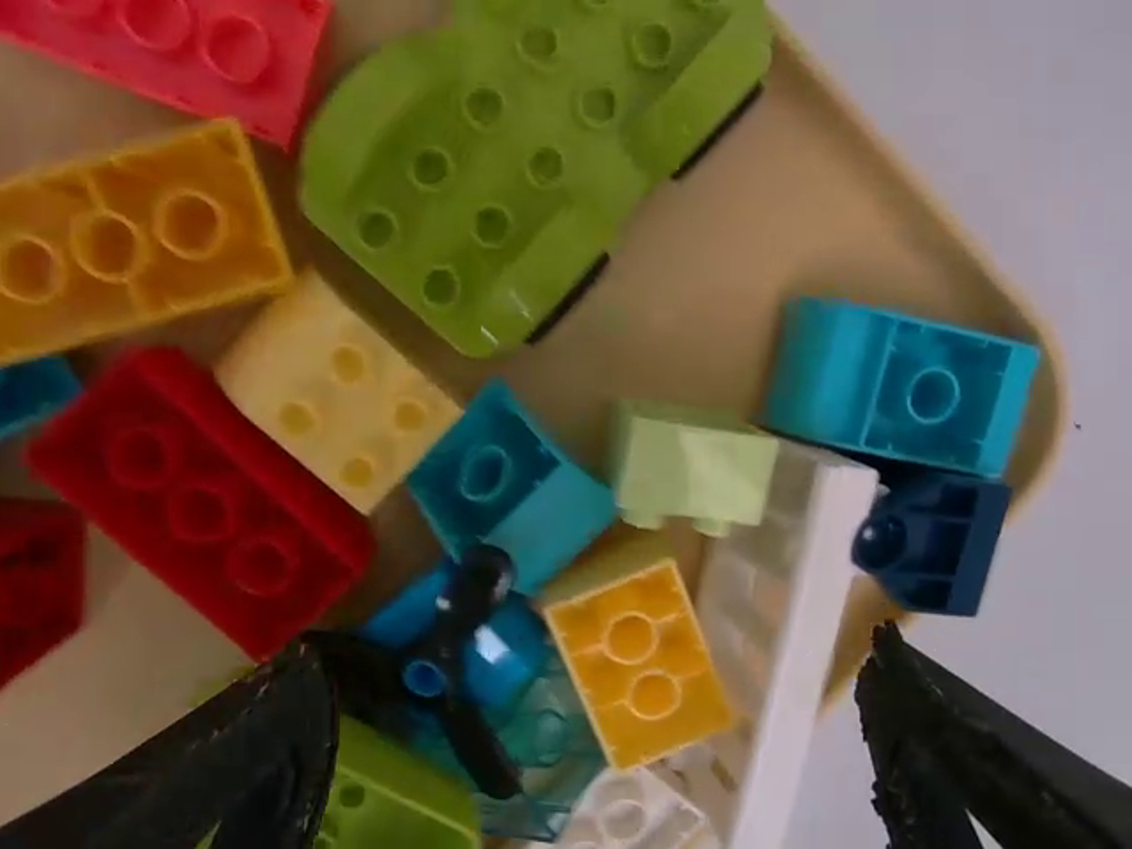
- In the real world, how long is the pale yellow block near column 338, row 391? Round it. Say it as you would aloud.
- four centimetres
- Does the width of the pale yellow block near column 338, row 391 exceed 7.7 centimetres?
- nope
- Please determine how far apart the pale yellow block near column 338, row 391 and the orange block near column 135, row 244 are. Round it. Say it as you would aloud.
- five centimetres
- Compute the depth of the orange block near column 135, row 244 in camera coordinates. Round it. Say it as you would aloud.
- fourteen centimetres
